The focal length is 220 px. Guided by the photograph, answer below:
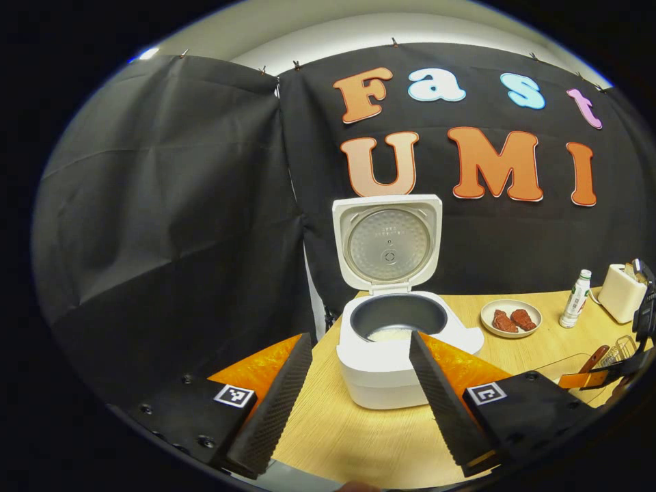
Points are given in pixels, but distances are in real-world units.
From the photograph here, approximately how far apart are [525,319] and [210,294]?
0.99 metres

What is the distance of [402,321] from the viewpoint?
0.51 meters

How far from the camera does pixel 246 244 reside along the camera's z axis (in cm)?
79.8

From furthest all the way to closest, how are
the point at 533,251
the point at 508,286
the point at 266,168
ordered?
1. the point at 266,168
2. the point at 508,286
3. the point at 533,251

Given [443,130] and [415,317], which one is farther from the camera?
[443,130]

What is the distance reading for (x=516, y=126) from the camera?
1.455 feet

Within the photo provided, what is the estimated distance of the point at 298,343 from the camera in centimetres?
12.9

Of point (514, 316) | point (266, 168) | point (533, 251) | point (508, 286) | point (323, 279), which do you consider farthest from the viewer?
point (323, 279)

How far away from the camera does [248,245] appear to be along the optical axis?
80.8 cm

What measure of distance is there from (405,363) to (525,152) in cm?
83.6

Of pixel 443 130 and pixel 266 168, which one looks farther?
pixel 266 168

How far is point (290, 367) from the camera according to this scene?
10.0 cm

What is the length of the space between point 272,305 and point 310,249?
0.39 m

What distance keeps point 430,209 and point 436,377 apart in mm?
419

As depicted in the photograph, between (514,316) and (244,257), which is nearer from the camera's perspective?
(514,316)

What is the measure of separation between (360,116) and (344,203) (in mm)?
634

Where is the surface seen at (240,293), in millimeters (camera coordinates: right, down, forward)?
(-335, 199, 760)

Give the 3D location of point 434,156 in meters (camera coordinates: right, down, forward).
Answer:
(0.381, -0.379, 0.675)

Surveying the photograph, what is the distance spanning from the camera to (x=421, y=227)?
0.45 m

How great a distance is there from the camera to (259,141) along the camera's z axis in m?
0.84

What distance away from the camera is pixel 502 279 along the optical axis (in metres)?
0.64

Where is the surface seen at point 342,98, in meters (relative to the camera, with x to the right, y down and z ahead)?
(0.037, -0.775, 0.791)

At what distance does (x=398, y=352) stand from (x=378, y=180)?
747mm
